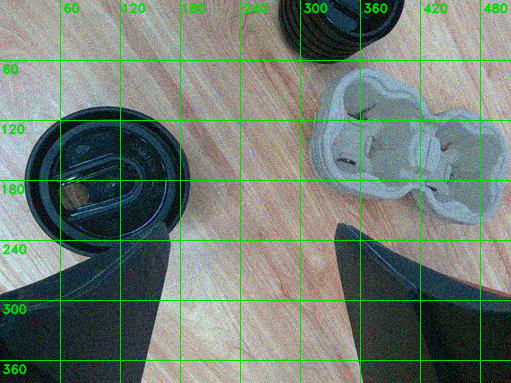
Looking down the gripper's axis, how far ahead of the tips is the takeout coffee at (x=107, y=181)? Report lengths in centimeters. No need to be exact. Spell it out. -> Five centimetres
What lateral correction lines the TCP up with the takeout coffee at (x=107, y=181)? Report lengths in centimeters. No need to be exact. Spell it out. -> Left by eight centimetres
